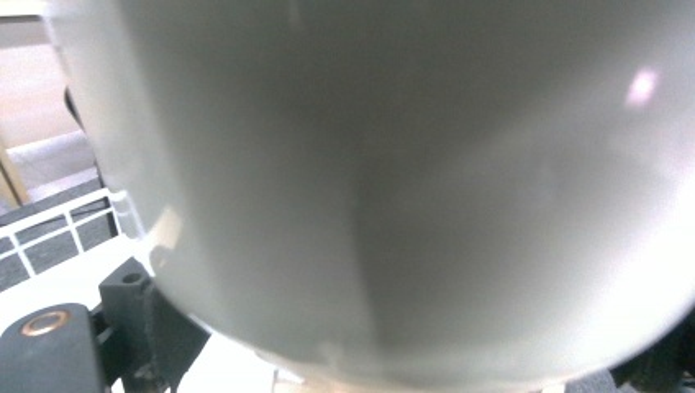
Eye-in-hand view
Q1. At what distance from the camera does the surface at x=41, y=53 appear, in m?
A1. Somewhere near 1.211 m.

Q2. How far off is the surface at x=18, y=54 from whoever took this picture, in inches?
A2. Roughly 45.8 in.

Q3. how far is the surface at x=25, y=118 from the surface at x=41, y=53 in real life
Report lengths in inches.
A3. They're about 9.4 in apart.

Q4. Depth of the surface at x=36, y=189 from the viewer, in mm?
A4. The depth is 1452 mm.

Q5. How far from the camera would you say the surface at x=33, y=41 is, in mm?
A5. It's 1179 mm away.

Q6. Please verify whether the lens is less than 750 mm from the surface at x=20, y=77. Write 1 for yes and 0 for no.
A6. 0

